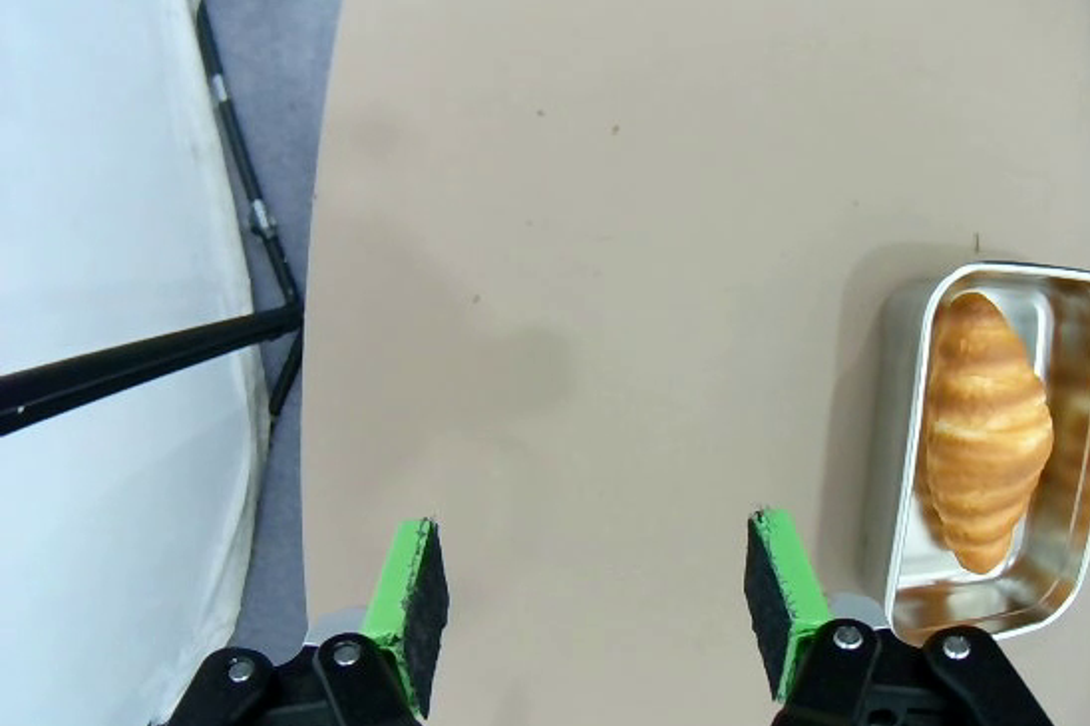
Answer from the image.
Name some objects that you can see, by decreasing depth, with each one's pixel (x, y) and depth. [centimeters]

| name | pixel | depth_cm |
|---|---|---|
| black metal stand | [30, 396] | 38.4 |
| brown croissant | [987, 420] | 30.4 |

